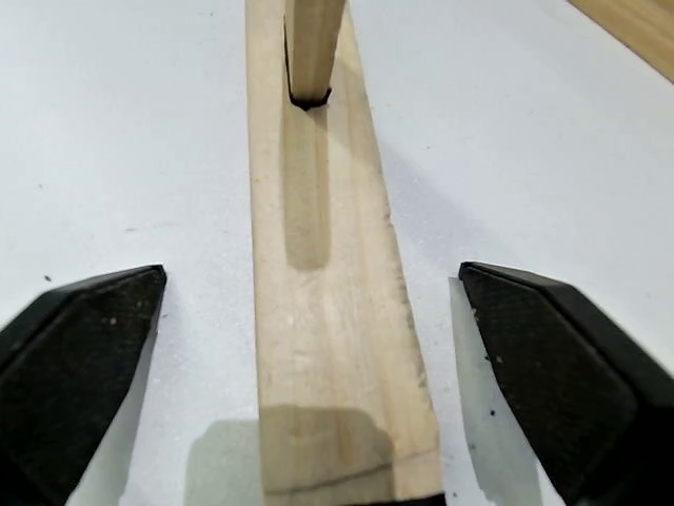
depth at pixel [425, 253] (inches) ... 4.0
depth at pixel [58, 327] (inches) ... 2.4
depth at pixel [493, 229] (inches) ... 4.3
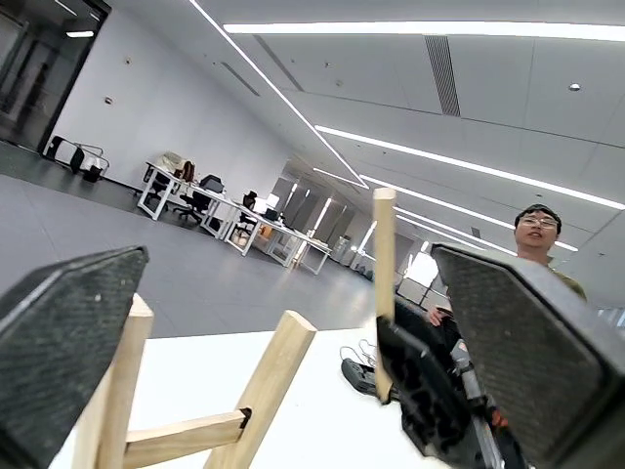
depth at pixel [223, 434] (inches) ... 8.5
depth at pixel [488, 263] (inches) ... 2.7
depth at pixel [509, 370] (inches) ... 2.5
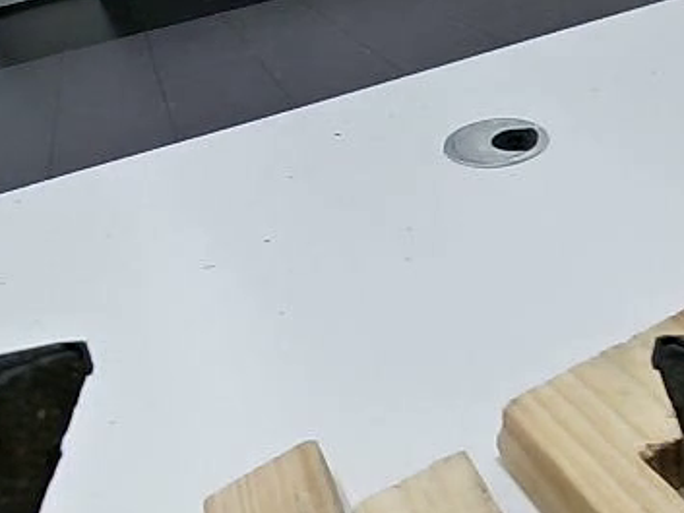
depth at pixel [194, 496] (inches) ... 7.8
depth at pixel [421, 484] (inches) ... 6.2
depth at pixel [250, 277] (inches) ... 12.1
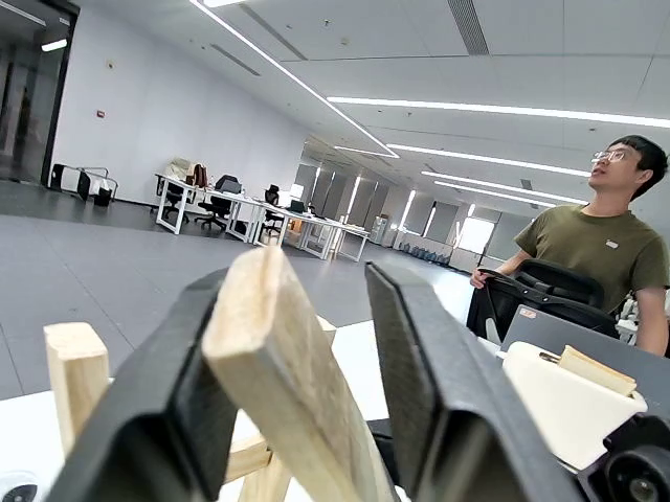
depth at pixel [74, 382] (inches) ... 5.8
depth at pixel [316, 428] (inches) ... 2.6
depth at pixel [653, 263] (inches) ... 41.2
